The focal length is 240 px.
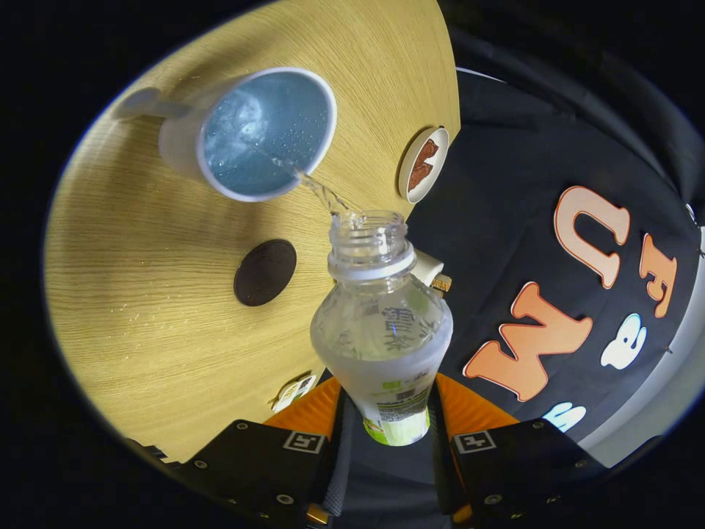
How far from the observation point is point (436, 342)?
77 millimetres

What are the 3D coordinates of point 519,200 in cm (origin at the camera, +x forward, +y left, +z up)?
(53.8, -46.0, 21.6)

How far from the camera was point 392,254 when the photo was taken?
0.075m

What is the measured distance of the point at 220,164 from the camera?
0.150 meters

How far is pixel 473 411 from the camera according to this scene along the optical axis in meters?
0.078

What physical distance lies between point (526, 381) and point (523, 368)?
0.059 m

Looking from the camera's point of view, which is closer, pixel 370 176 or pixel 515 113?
pixel 370 176

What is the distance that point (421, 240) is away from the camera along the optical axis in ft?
2.094

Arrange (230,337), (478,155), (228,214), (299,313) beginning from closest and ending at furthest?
(228,214), (230,337), (299,313), (478,155)

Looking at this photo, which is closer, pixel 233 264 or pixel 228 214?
pixel 228 214

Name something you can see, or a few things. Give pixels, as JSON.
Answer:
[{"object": "clear bottle", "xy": [382, 330]}, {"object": "wooden table", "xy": [136, 294]}]

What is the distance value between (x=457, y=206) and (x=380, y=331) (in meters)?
0.637

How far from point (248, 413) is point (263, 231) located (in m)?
0.525

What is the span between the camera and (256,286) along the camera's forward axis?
30.2 centimetres

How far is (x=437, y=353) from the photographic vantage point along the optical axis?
78 millimetres

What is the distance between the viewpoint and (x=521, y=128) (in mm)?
538

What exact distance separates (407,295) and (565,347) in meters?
0.716

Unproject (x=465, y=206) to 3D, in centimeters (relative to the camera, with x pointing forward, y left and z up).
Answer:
(60.0, -30.6, 18.9)
